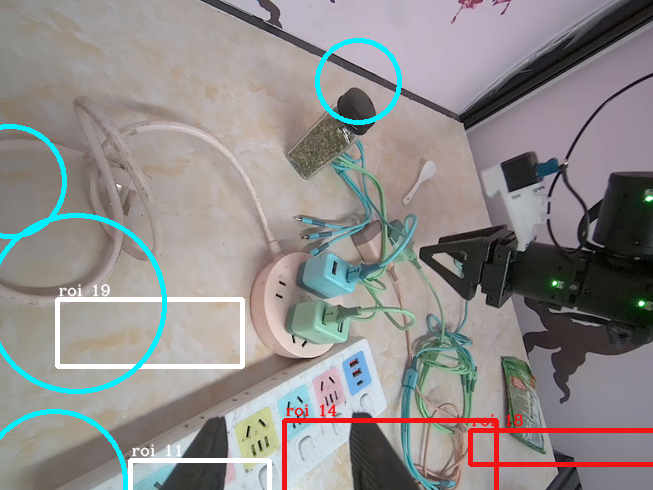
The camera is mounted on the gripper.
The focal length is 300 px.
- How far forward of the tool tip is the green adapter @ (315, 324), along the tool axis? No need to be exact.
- Around 6 inches forward.
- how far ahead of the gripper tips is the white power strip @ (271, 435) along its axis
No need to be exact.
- Roughly 4 inches ahead of the tips.
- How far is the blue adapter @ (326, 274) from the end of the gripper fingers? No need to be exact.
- 7 inches from the fingertips.
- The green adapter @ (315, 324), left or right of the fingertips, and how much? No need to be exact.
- 1 inch right or so.
